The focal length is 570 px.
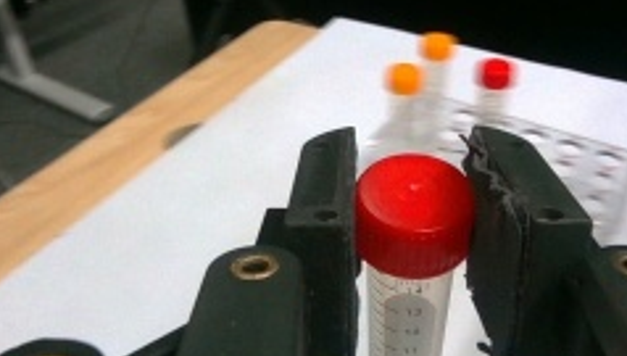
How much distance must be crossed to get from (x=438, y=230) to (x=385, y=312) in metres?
0.025

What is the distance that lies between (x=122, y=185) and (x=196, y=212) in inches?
2.72

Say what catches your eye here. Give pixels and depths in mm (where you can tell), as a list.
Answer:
- red screw cap [414, 217]: 90 mm
- clear rack [594, 159]

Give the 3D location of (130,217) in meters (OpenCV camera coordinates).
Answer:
(-0.131, 0.028, 0.424)

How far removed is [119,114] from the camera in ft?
5.458

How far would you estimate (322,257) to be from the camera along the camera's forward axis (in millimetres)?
78

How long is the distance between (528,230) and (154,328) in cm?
31.3

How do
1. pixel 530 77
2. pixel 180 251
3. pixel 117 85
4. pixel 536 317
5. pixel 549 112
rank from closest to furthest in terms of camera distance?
pixel 536 317 → pixel 180 251 → pixel 549 112 → pixel 530 77 → pixel 117 85

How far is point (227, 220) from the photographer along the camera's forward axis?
418 mm

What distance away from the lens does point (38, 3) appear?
2.271 metres

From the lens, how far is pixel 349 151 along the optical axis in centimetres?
10.0

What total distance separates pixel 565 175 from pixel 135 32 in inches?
77.24

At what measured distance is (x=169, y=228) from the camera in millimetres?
414

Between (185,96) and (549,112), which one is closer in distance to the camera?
(549,112)

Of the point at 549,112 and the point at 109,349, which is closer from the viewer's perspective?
the point at 109,349

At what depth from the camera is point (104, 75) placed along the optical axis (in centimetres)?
184.2

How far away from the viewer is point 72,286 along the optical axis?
0.378 meters

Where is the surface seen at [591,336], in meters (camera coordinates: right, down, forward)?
(0.035, 0.020, 0.070)
